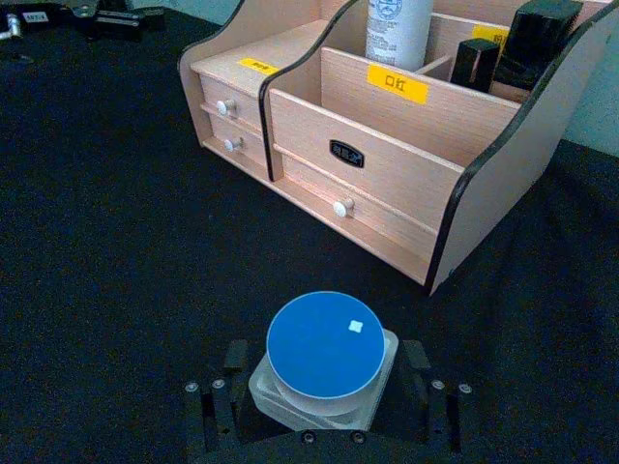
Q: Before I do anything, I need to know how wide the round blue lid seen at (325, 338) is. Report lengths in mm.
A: Best guess: 51mm.
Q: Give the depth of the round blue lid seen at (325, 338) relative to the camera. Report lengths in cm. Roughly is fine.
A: The depth is 17cm.
